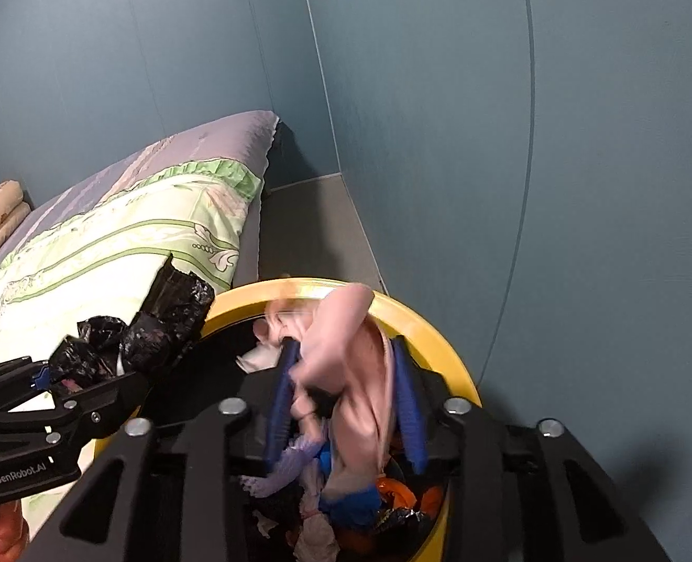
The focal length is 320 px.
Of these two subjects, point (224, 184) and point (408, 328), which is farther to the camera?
point (224, 184)

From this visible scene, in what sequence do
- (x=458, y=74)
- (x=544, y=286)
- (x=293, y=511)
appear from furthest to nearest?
(x=293, y=511) > (x=458, y=74) > (x=544, y=286)

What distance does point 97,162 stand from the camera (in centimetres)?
133.7

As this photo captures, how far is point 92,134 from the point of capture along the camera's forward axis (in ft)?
4.026

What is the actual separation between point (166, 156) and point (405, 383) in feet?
4.050

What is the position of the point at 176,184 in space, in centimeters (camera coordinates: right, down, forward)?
(-34.6, -19.3, 56.9)

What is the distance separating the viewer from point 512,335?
26.0 cm

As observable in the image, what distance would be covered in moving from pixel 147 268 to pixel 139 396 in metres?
0.297

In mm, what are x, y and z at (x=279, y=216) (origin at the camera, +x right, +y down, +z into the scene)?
(-309, -297, 1452)

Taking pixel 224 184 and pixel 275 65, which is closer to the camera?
pixel 224 184

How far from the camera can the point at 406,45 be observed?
304mm

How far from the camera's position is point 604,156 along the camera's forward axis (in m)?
0.110

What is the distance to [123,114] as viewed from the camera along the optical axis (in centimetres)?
121.6

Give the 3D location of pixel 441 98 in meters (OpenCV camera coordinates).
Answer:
(0.096, -0.181, 0.275)

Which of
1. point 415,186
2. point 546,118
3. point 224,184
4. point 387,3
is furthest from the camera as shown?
point 224,184

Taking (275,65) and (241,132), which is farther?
(275,65)

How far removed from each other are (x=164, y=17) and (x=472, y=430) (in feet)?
5.868

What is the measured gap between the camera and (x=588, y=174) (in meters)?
0.126

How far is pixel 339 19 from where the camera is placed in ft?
2.001

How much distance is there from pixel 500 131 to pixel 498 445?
8.38 inches

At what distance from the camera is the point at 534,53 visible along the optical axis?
12.6cm

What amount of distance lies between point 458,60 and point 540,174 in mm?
130

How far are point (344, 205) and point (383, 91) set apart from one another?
959mm
